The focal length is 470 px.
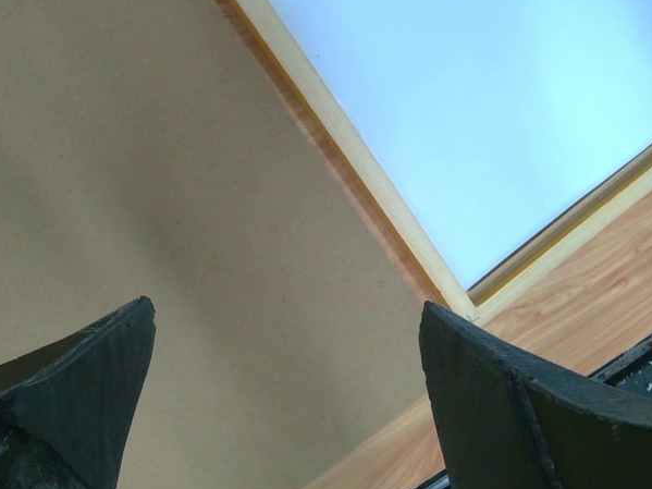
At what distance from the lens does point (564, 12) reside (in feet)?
1.051

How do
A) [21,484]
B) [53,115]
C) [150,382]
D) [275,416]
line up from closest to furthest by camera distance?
[21,484] < [53,115] < [150,382] < [275,416]

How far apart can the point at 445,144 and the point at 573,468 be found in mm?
266

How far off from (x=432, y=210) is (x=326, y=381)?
140mm

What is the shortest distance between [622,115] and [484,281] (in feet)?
0.490

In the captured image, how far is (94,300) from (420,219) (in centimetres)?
21.8

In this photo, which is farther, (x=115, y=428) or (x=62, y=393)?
(x=115, y=428)

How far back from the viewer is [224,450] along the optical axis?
12.79 inches

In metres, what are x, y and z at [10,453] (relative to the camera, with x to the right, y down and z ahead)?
(-0.049, 0.032, 0.067)

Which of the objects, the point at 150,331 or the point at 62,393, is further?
the point at 150,331

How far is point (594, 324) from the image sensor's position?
38.4 cm

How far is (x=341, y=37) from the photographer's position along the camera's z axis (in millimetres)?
287

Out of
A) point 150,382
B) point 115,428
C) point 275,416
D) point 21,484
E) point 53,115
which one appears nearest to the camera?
point 21,484

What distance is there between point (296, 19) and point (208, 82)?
6.4cm

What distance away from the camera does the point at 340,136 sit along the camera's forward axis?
11.29 inches

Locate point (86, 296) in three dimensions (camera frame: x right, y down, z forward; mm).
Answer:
(-150, 33, 283)

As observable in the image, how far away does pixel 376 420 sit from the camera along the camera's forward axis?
0.351 meters

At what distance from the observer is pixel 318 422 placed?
33.9cm

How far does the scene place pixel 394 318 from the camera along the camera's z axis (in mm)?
336

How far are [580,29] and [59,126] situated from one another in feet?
1.104

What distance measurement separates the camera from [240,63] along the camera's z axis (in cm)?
28.0

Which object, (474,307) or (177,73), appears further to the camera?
(474,307)

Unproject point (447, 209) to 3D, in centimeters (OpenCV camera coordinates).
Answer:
(8.1, -2.3, 32.4)
